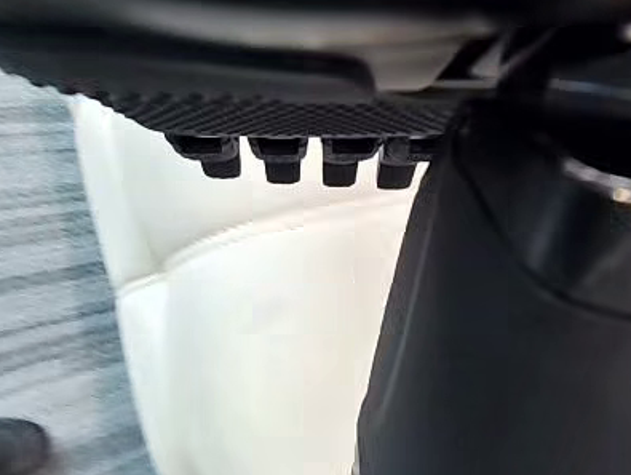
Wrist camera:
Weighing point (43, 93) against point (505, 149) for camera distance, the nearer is point (505, 149).
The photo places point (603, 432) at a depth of 4.6 cm.
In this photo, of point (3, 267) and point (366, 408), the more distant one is point (3, 267).
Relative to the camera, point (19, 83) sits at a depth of 59.6 cm.
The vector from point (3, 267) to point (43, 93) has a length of 22.5 cm.
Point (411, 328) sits 6.0 cm from the camera.
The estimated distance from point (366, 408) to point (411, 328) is 2.0 cm.
